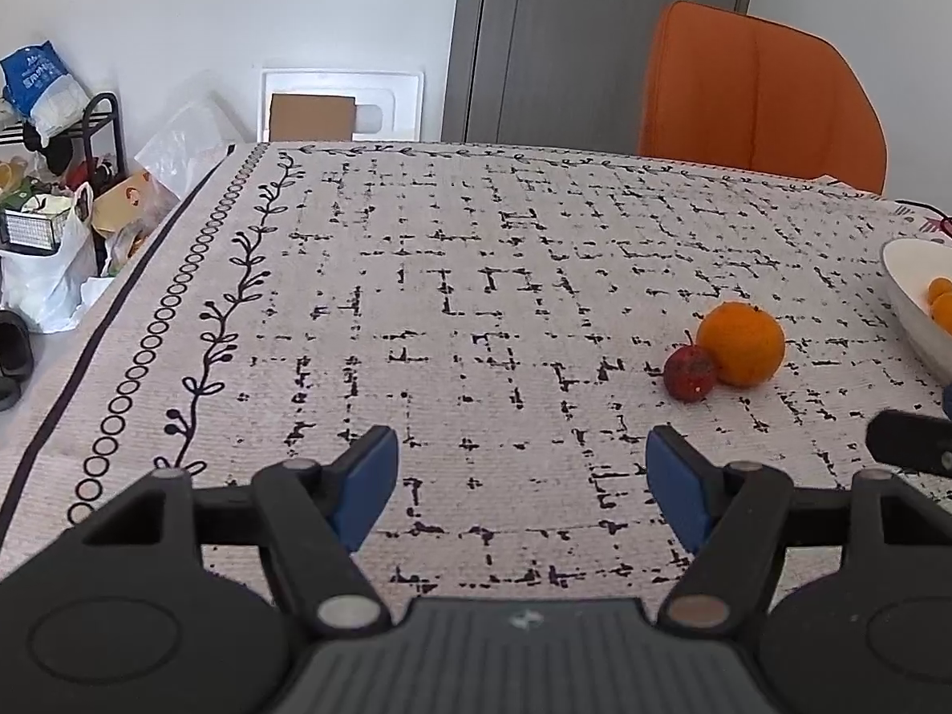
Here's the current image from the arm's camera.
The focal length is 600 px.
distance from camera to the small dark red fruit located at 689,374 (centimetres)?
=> 25.3cm.
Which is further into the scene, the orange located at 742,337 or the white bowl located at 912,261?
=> The white bowl.
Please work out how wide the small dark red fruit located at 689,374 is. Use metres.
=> 0.024m.
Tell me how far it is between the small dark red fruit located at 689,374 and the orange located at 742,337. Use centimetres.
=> 3.2cm.
